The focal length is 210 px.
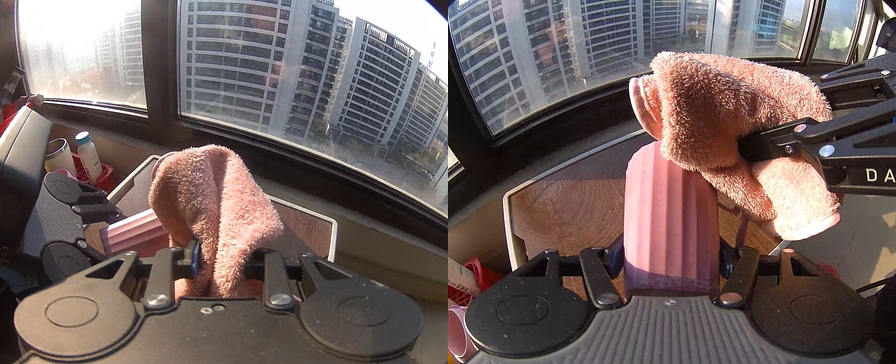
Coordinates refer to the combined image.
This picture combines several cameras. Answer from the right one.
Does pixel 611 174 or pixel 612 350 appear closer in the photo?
pixel 612 350

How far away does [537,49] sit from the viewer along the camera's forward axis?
0.234m

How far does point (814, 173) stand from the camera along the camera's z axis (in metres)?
0.086

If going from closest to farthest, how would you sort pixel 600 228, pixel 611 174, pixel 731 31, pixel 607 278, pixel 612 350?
pixel 612 350 → pixel 607 278 → pixel 600 228 → pixel 611 174 → pixel 731 31

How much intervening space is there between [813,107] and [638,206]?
4.39 inches

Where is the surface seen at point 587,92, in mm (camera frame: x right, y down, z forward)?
(-156, -177, 339)

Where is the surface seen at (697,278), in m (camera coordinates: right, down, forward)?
(0.012, 0.041, 0.089)

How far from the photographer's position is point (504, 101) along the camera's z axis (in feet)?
0.831

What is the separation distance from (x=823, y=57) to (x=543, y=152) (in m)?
1.240

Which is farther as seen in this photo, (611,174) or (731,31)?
(731,31)

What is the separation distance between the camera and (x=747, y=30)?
0.442m

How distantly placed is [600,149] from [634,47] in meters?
0.225

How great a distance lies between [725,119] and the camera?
98 mm

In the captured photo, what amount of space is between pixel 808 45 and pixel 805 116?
0.864 m

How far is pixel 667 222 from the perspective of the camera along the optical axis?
0.100 m

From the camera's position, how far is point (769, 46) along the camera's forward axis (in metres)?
0.527

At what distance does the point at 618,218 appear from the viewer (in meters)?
0.239

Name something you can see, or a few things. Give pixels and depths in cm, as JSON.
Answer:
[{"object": "wooden tabletop", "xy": [565, 202], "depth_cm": 24.9}, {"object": "pink ribbed container", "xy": [669, 224], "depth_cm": 10.0}]
